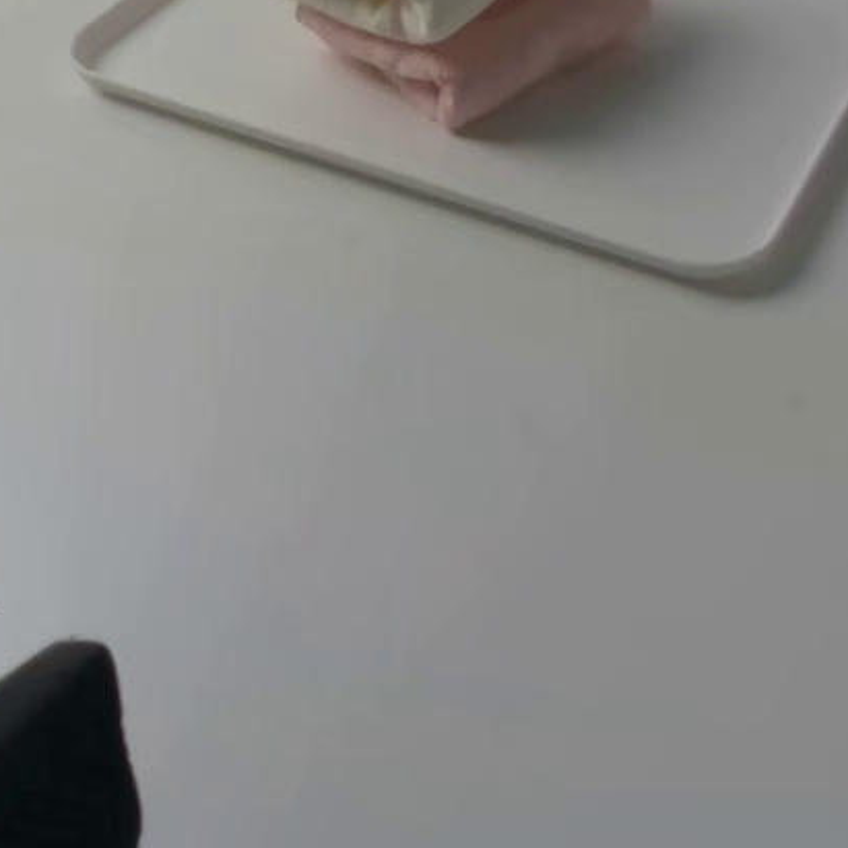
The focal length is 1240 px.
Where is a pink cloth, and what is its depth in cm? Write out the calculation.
Location: (580, 1)
Endpoints: (374, 67), (648, 8)
Size in the image = √((648 − 374)² + (67 − 8)²) = 280 px
Real size ≈ 14.7 cm
Distance from the camera = focal length × real size ÷ size in the image = 1240 × 14.7 ÷ 280 = 65.1 cm
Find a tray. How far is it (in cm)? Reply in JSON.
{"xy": [669, 155], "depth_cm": 59.3}
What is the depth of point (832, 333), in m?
0.51
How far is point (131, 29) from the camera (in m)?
0.67
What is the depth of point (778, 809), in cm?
37.3
